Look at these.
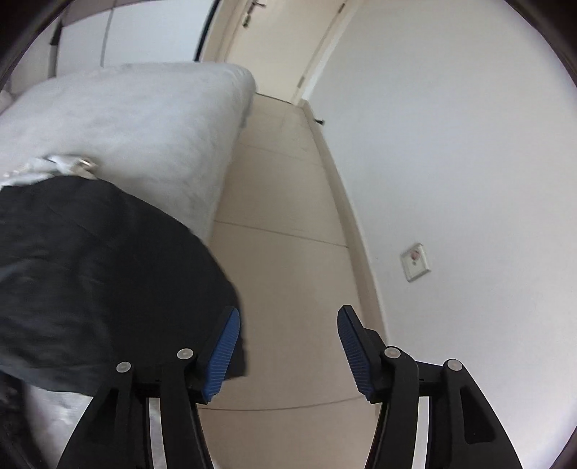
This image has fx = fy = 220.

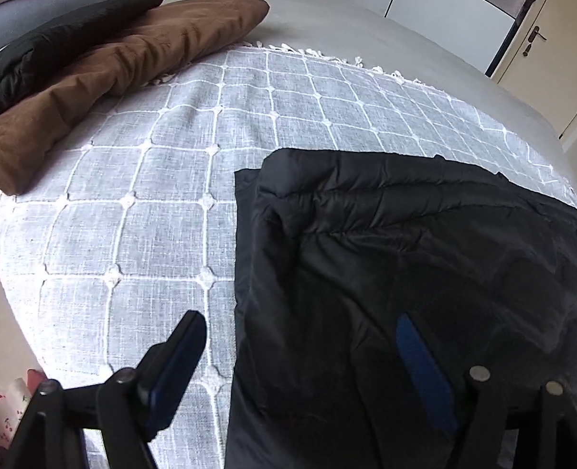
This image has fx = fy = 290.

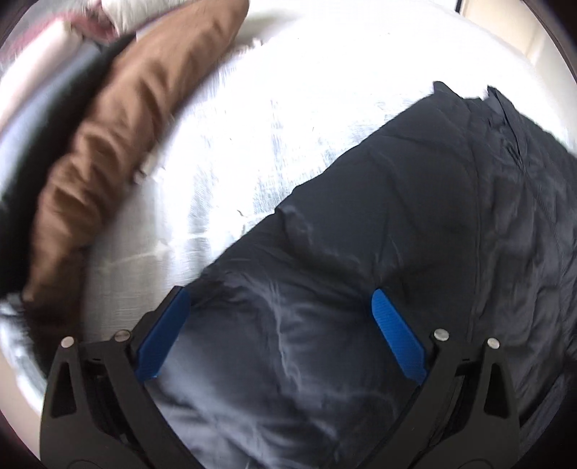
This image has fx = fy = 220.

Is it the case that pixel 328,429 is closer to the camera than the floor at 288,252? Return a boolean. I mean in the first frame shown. True
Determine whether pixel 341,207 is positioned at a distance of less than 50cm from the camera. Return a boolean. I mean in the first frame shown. False
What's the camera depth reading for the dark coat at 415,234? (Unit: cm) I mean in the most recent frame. I'd estimate 11.0cm.
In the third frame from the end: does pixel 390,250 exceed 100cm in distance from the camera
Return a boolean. False
